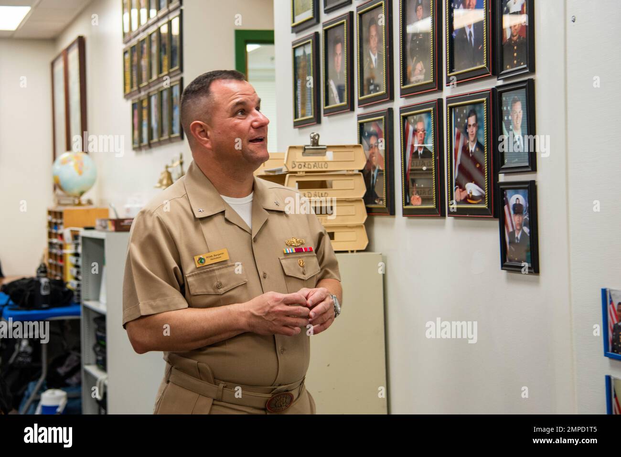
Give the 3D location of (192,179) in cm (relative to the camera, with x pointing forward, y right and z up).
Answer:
(188, -33, 14)

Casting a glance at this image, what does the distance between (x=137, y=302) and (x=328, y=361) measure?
1.38m

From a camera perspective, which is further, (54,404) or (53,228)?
(53,228)

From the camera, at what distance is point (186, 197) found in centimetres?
183

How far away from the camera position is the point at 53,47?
969 centimetres

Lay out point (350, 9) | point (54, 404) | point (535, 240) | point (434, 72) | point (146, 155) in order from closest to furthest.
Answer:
point (535, 240), point (434, 72), point (350, 9), point (54, 404), point (146, 155)

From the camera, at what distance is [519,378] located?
2.25m

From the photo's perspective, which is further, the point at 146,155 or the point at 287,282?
the point at 146,155

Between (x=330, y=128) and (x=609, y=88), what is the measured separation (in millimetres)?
1706

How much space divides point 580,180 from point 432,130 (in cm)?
78

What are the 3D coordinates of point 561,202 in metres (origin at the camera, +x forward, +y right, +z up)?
(2.05, 0.77, 0.08)

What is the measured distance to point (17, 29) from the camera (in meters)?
8.93

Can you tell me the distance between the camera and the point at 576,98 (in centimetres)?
198

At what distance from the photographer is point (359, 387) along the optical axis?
2951mm

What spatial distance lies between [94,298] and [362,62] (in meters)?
2.29

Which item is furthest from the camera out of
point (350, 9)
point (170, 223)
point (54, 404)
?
point (54, 404)

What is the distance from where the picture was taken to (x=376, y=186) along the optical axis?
9.89ft

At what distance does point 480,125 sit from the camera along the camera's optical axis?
93.6 inches

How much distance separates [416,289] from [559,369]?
0.79 meters

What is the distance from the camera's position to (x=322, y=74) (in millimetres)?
3434

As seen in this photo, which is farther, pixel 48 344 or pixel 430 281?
pixel 48 344

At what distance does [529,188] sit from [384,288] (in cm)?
104
